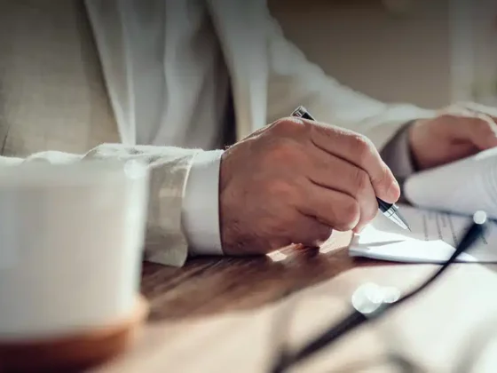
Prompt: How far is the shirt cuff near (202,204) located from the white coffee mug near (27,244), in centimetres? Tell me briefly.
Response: Approximately 20.3 centimeters.

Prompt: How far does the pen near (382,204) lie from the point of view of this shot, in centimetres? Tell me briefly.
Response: That's 63.0 centimeters.

